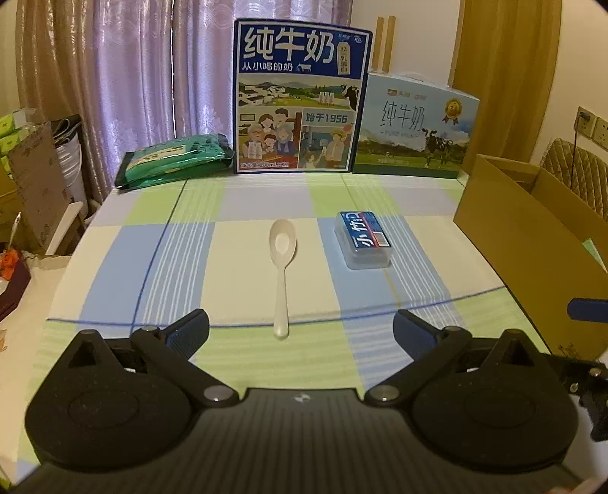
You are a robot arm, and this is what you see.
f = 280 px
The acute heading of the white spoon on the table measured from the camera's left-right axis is 84°.
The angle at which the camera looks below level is 41°.
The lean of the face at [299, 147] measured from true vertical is 2°.
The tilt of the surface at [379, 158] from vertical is 2°.
